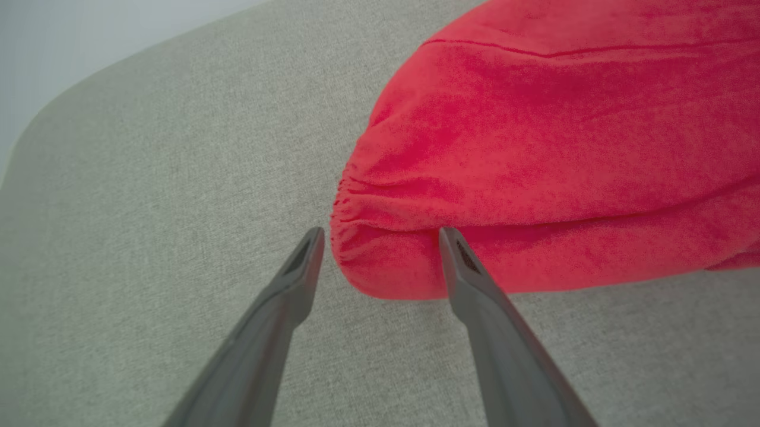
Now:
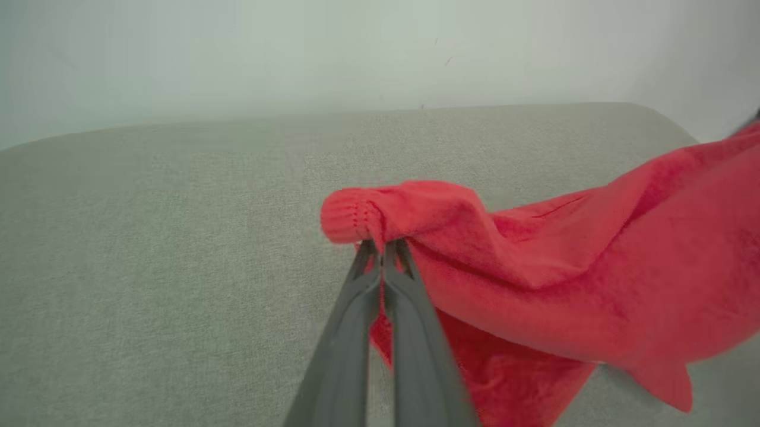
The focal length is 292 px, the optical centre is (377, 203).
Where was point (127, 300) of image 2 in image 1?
[216, 222]
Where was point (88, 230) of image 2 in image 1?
[147, 156]
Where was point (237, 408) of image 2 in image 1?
[389, 326]
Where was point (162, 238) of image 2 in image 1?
[231, 143]
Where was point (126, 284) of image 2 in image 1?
[208, 204]
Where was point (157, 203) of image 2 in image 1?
[213, 106]
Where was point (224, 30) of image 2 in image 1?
out of view
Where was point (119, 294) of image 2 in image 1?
[204, 217]
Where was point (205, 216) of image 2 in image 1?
[274, 107]
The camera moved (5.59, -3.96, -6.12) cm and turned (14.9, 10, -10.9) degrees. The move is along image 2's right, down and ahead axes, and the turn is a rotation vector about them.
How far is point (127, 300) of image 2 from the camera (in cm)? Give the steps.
In image 1: (216, 222)
Lens distortion: too large to triangulate
Estimated depth ~ 20.2 cm
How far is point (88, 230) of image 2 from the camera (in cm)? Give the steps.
In image 1: (147, 156)
Lens distortion: too large to triangulate
Estimated depth ~ 23.3 cm
